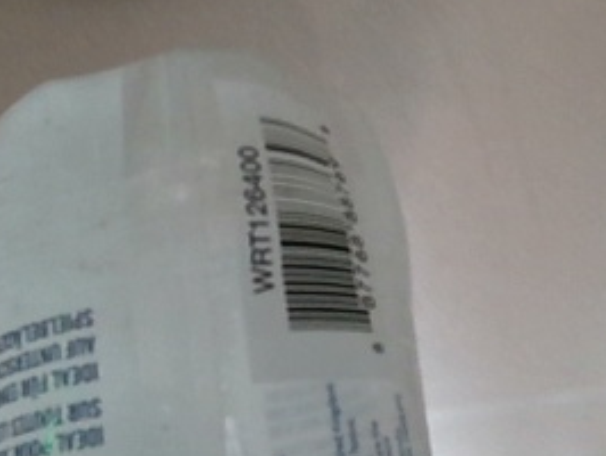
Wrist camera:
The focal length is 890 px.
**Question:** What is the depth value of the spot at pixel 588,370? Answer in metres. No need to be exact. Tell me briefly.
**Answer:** That's 0.45 metres.

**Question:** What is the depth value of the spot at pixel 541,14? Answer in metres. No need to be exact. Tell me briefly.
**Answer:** That's 0.21 metres.

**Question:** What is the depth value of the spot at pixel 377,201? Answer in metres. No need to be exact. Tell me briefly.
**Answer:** That's 0.13 metres.

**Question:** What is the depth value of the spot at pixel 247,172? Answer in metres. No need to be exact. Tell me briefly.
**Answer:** That's 0.12 metres.

